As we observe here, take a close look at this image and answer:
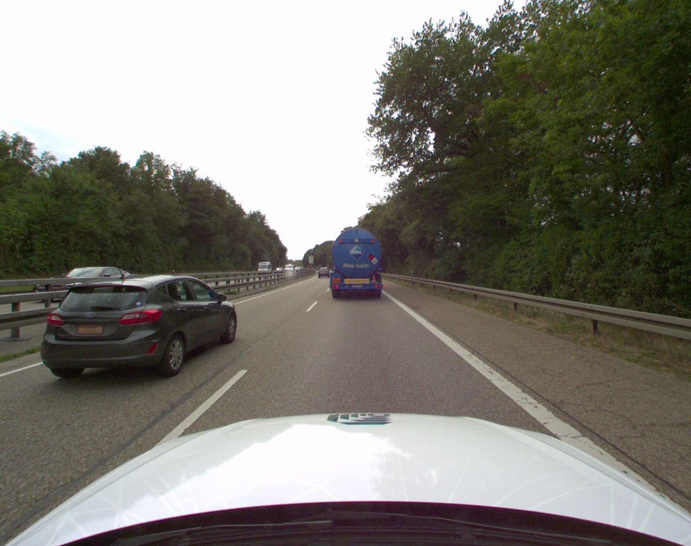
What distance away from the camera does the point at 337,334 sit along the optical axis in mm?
8876

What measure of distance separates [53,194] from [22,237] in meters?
5.46

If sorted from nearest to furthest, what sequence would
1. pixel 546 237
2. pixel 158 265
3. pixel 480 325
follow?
1. pixel 480 325
2. pixel 546 237
3. pixel 158 265

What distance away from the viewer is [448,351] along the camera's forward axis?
6.97 metres

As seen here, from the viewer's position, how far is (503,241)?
2090 centimetres

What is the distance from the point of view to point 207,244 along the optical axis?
7650 centimetres

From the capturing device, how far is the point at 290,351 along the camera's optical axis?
7166 mm

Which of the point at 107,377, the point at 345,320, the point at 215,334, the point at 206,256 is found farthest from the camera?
the point at 206,256

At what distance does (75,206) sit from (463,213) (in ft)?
102

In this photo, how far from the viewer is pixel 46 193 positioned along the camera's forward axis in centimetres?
3255

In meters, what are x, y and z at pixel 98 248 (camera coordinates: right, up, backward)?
(-22.96, 2.27, -36.55)

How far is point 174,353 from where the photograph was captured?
233 inches

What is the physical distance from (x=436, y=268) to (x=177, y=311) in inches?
1252

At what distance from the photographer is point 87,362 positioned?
4124 mm

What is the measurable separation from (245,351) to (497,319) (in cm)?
714

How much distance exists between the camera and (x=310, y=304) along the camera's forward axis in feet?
52.7

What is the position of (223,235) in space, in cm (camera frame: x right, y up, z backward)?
(-2273, 700, -7304)

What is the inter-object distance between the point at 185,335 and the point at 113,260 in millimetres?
39483

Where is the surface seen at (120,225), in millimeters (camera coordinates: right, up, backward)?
(-22692, 4684, -39480)

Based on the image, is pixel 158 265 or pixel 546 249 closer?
pixel 546 249

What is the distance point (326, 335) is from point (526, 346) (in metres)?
4.16

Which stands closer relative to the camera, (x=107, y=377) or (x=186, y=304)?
(x=107, y=377)

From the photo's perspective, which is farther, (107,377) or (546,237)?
(546,237)
